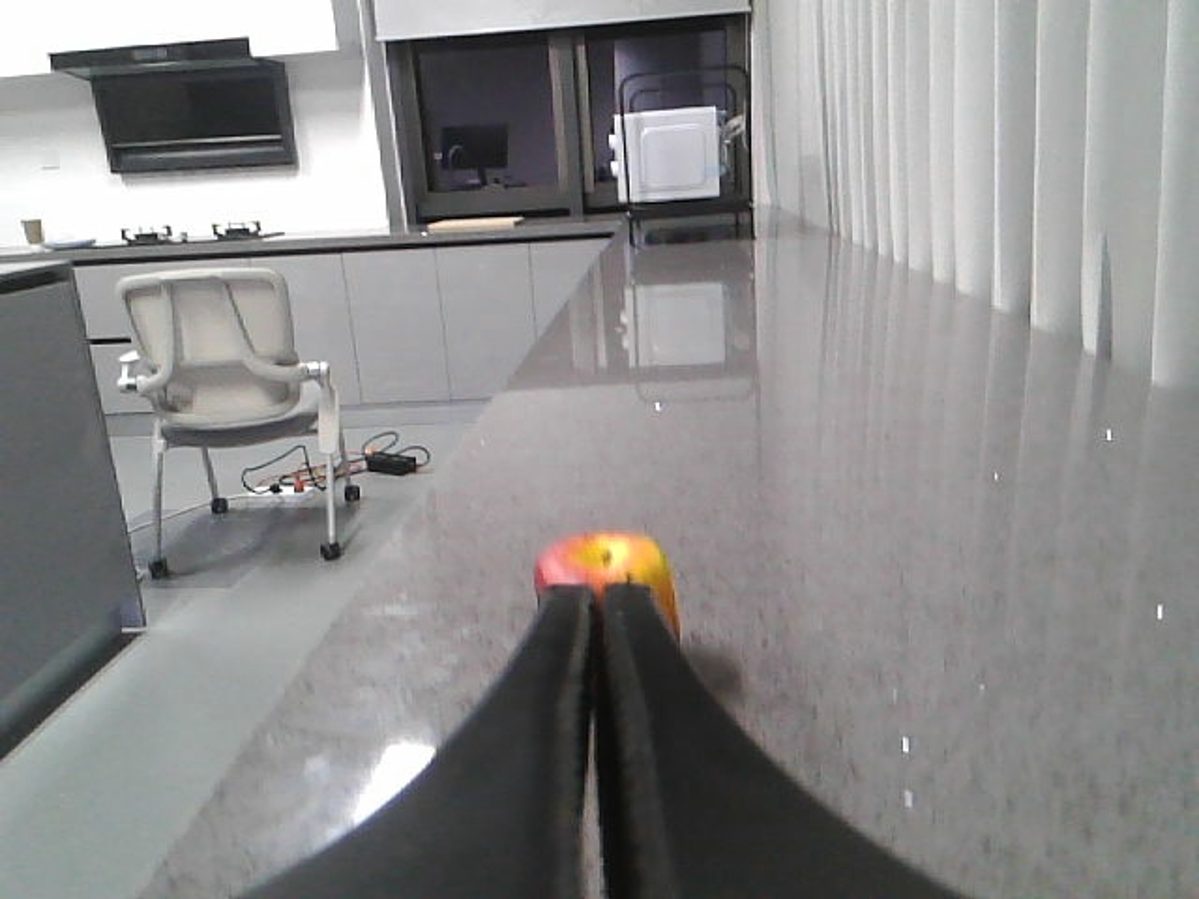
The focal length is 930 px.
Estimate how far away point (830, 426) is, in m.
0.84
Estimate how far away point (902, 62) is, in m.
1.81
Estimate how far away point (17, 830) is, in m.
1.66
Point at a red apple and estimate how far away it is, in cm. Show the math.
Position in the image: (596, 560)
Edges: (546, 549), (672, 590)
Apparent span = sqrt((672 - 546)**2 + (590 - 549)**2) = 133 px
True span ~ 6.5 cm
Depth = focal length * true span / apparent span = 930 * 6.5 / 133 = 45.5 cm
